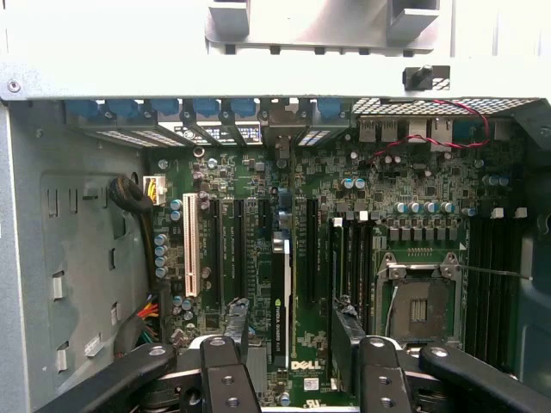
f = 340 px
Depth of the motherboard located at (413, 180) from the viewer? -> That's 29.1 centimetres.
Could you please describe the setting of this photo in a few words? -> Inside an open desktop computer case.
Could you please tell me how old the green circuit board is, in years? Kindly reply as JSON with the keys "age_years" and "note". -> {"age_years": null, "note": "The board's age can't be told from the photo."}
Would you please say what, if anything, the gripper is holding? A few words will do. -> Nothing that can be seen.
depth of the spot located at (278, 292) -> It's about 22.3 centimetres away.
